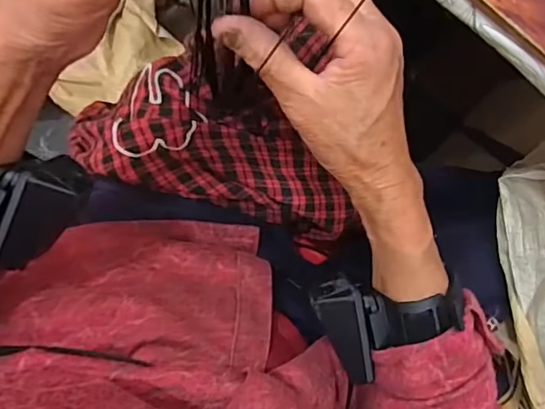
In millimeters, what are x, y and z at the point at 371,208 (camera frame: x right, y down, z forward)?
(59, 2, 299)

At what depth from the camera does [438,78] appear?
1005mm

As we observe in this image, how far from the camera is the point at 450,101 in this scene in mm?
990

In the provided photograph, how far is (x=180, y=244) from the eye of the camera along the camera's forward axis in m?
0.435

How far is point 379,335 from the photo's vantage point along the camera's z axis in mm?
334

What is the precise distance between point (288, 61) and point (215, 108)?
0.721ft

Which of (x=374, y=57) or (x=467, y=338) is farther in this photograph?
(x=467, y=338)

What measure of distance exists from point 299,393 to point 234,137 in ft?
0.738

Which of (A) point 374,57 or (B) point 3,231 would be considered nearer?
(A) point 374,57

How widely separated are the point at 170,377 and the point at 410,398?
0.142 m

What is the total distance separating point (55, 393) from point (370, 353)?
6.98 inches

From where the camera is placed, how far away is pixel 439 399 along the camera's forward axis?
0.308 m

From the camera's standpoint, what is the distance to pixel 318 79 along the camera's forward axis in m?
0.271

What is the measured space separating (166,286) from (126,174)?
112mm

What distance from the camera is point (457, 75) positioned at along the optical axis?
963mm

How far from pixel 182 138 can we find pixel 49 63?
0.596 feet

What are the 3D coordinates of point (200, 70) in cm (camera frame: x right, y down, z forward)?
(-5.8, -11.9, 47.3)

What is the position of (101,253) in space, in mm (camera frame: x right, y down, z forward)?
(-120, 34, 430)

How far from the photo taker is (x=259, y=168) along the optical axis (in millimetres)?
472

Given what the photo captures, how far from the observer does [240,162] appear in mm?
466
